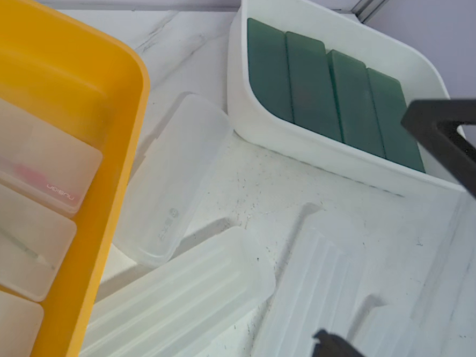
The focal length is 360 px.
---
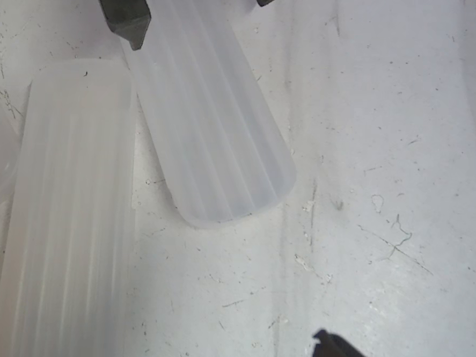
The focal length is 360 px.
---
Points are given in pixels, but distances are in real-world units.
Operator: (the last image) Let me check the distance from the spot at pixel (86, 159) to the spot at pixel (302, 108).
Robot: Around 151 millimetres.
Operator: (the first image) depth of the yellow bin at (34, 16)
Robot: That's 334 millimetres.
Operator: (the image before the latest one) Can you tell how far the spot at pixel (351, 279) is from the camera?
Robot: Around 487 millimetres.
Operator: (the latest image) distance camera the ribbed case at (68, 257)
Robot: Maybe 214 millimetres.
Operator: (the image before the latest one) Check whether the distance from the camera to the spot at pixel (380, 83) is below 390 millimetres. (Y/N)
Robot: N
